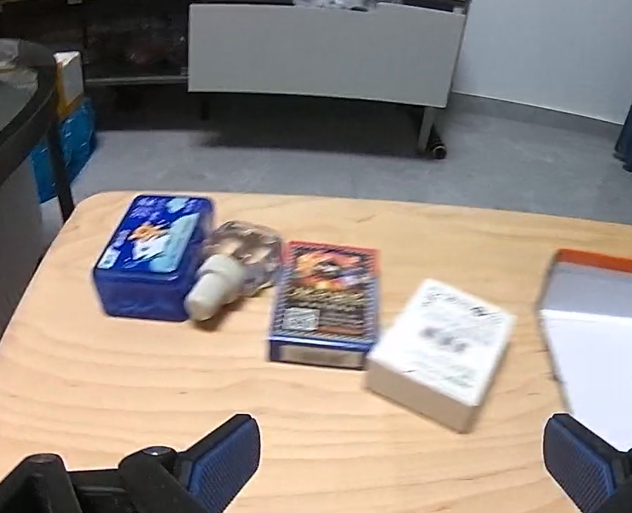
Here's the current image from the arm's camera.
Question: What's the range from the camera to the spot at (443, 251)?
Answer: 37.7 centimeters

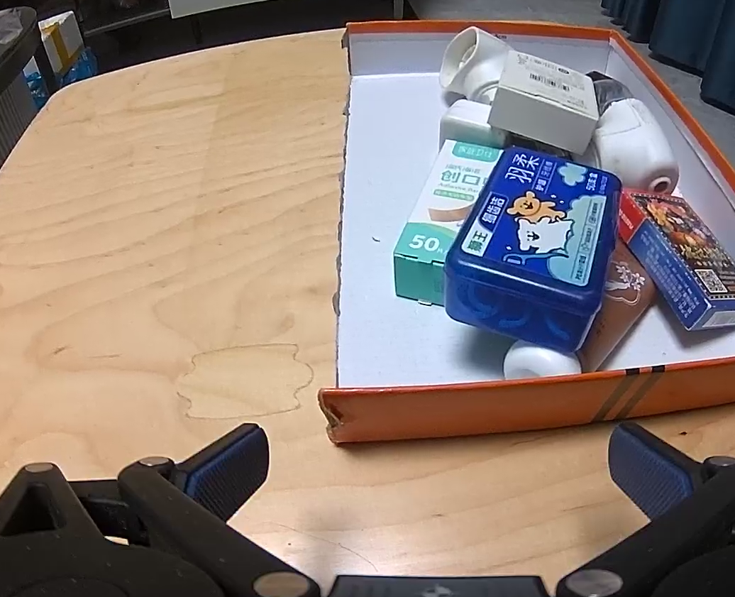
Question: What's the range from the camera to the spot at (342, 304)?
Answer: 27.2 centimeters

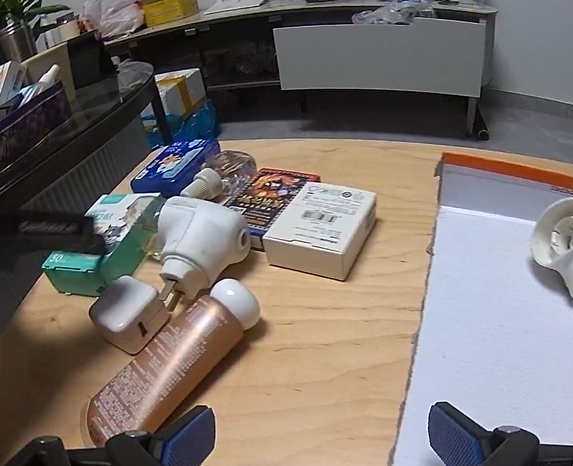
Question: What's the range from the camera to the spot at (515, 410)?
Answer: 17.6 centimeters

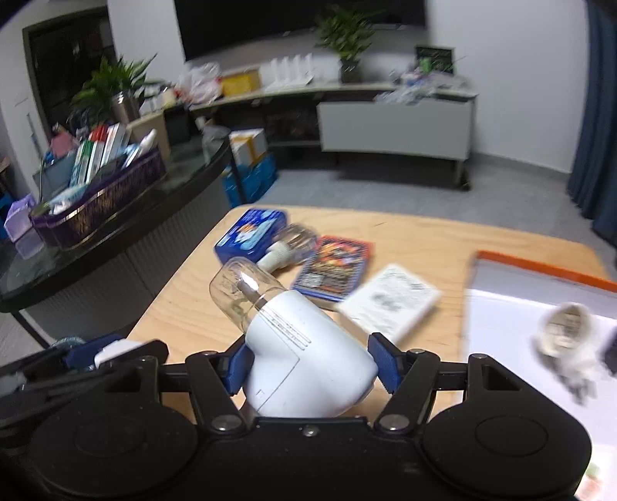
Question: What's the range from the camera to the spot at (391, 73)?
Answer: 119.4 centimeters

